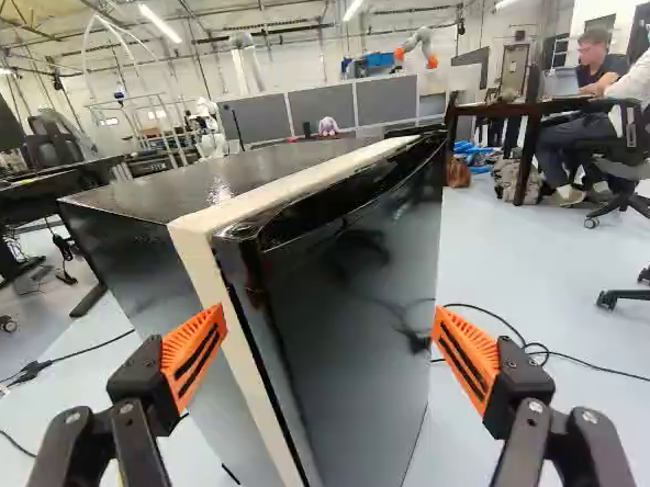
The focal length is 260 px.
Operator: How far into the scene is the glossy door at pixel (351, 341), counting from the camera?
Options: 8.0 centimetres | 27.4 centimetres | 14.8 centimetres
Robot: 27.4 centimetres
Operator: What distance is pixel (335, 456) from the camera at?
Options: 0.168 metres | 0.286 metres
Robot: 0.286 metres
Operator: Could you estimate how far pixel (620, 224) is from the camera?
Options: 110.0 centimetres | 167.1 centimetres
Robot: 167.1 centimetres
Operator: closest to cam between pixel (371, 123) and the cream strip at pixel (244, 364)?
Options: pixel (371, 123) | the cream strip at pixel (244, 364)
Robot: the cream strip at pixel (244, 364)
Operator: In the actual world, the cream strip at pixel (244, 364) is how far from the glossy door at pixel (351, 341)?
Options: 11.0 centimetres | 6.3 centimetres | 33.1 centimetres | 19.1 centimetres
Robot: 11.0 centimetres
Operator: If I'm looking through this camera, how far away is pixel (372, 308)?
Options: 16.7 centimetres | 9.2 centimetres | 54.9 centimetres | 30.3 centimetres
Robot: 30.3 centimetres
